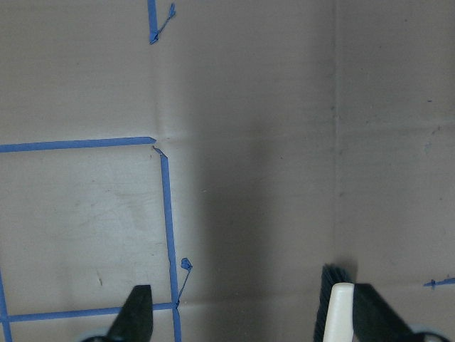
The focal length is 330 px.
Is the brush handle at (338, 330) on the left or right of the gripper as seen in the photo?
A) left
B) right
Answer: B
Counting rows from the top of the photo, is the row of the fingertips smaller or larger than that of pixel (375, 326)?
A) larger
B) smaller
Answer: B
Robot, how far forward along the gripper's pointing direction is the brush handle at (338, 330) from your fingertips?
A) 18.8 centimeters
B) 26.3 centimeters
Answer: B
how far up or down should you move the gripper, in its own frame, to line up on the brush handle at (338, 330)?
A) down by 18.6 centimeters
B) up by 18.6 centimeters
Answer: A
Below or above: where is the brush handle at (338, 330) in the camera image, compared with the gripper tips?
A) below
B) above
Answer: A
